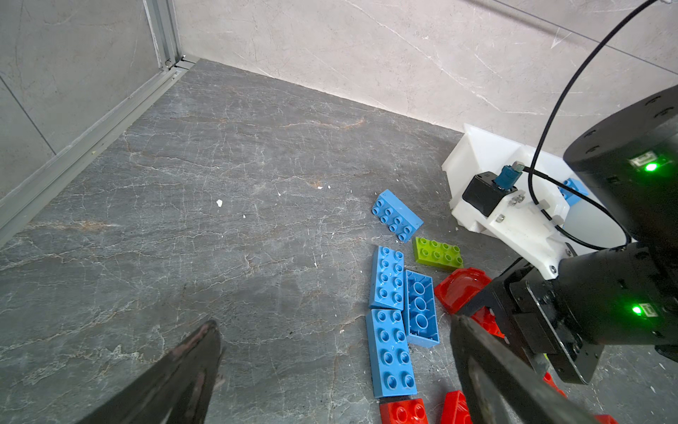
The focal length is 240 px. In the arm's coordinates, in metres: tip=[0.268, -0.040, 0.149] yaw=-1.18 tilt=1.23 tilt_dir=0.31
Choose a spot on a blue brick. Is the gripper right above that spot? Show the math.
Blue brick: at (387, 340)
Where the gripper would land: (296, 392)
Gap right in the image ~ 0.076 m
Gap up in the image ~ 0.035 m
Image right, in the arm's axes = (cos(yaw), sin(yaw)) = (cos(-1.18), sin(-1.18)) = (0.381, -0.925)
Image up, in the arm's axes = (-sin(yaw), cos(yaw)) = (0.925, 0.381)
Move = gap right * image right + gap up * image up = 0.076 * (0.381, -0.925) + 0.035 * (0.925, 0.381) = (0.061, -0.057) m
Goal = tip + move = (0.268, -0.040) + (0.061, -0.057) = (0.329, -0.097) m
Length of the move = sqrt(0.061**2 + (-0.057)**2) = 0.083 m
Lined up (within 0.02 m)? 0.083 >= 0.02, so no
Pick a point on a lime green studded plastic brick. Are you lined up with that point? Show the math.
Lime green studded plastic brick: at (434, 253)
Where the gripper would land: (296, 392)
Gap right in the image ~ 0.161 m
Gap up in the image ~ 0.135 m
Image right, in the arm's axes = (cos(yaw), sin(yaw)) = (cos(-1.18), sin(-1.18)) = (0.381, -0.925)
Image up, in the arm's axes = (-sin(yaw), cos(yaw)) = (0.925, 0.381)
Move = gap right * image right + gap up * image up = 0.161 * (0.381, -0.925) + 0.135 * (0.925, 0.381) = (0.186, -0.097) m
Goal = tip + move = (0.268, -0.040) + (0.186, -0.097) = (0.454, -0.137) m
Length of the move = sqrt(0.186**2 + (-0.097)**2) = 0.210 m
Lined up (within 0.02 m)? 0.210 >= 0.02, so no
